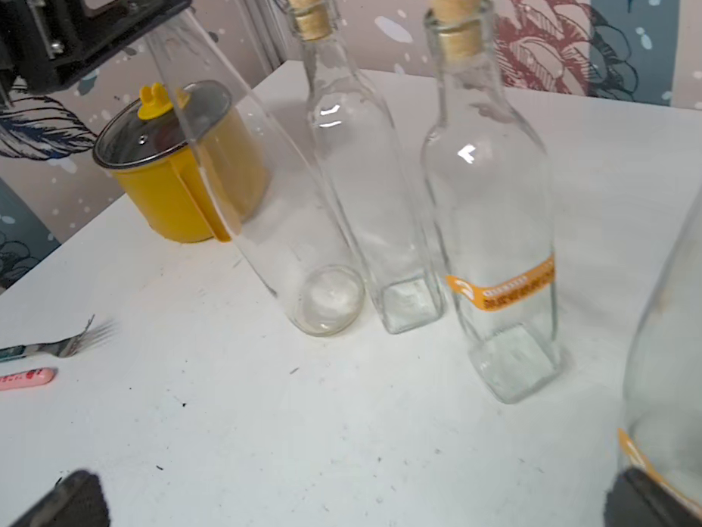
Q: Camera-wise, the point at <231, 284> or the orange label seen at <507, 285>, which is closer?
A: The orange label seen at <507, 285>
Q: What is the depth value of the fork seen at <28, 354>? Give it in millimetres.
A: ~557 millimeters
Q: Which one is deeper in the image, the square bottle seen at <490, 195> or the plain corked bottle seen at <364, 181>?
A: The plain corked bottle
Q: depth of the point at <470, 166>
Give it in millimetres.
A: ~240 millimeters
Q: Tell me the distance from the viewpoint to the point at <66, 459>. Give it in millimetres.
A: ~459 millimeters
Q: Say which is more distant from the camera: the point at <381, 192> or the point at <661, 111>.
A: The point at <661, 111>
